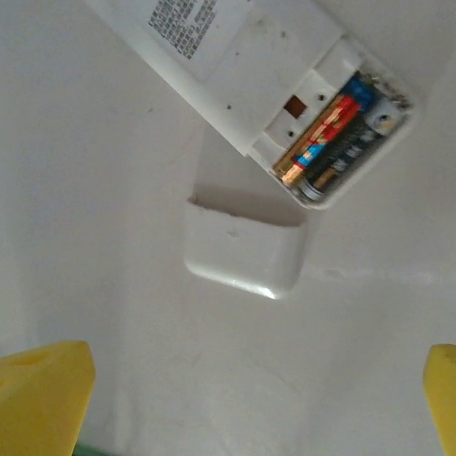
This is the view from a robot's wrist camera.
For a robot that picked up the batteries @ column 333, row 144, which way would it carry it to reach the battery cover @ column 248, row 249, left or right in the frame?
left

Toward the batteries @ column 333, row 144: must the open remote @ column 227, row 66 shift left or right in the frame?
right

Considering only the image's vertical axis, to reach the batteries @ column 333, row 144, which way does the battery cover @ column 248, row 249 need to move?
up

